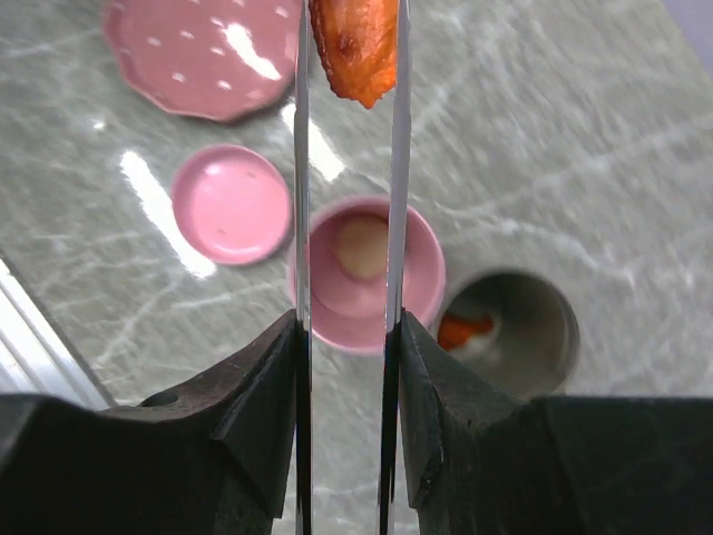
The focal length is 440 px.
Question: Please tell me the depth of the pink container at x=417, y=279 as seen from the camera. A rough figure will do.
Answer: Maybe 32 centimetres.

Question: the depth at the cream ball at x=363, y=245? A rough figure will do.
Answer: I'd estimate 41 centimetres.

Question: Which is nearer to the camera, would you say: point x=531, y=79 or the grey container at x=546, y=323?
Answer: Going with the grey container at x=546, y=323.

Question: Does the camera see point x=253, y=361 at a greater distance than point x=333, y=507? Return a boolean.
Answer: false

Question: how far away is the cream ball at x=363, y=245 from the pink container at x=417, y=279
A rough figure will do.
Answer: Around 10 centimetres.

